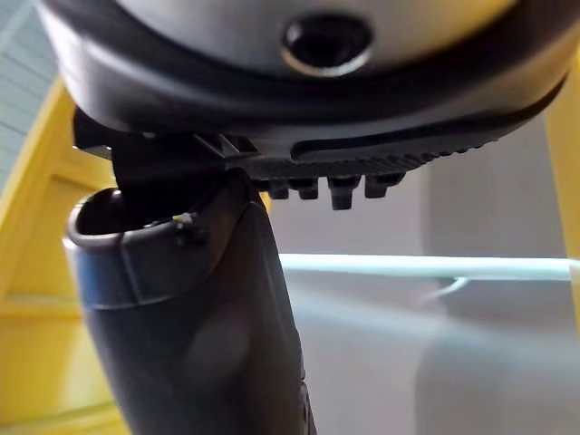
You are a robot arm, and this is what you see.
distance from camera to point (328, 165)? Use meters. 0.085 m
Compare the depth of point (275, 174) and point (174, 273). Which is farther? Point (275, 174)
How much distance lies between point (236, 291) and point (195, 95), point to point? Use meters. 0.041 m
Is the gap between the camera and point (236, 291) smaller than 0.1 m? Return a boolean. True
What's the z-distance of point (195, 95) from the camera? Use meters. 0.052 m
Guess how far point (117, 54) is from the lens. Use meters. 0.049 m
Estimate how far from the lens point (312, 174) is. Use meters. 0.091 m
